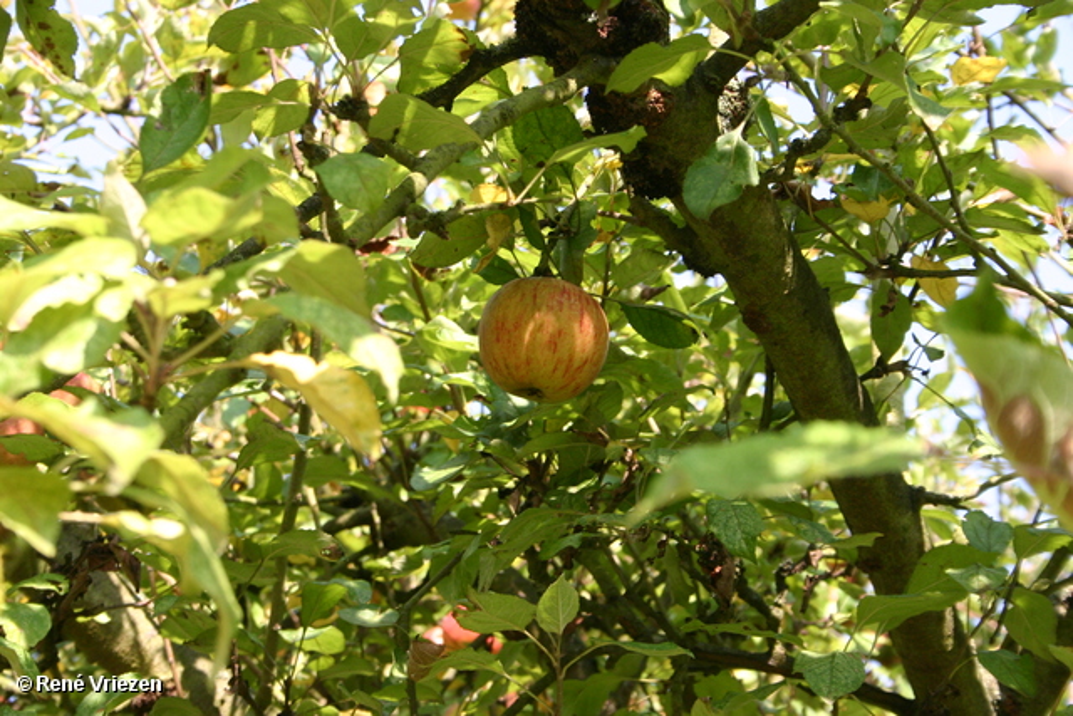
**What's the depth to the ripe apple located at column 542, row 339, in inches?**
About 35.1 inches

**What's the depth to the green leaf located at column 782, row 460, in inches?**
About 17.2 inches

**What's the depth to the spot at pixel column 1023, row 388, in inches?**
About 18.9 inches

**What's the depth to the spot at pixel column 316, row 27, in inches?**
About 30.4 inches

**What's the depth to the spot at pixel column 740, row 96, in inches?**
About 34.6 inches

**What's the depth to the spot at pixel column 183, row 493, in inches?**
About 19.4 inches

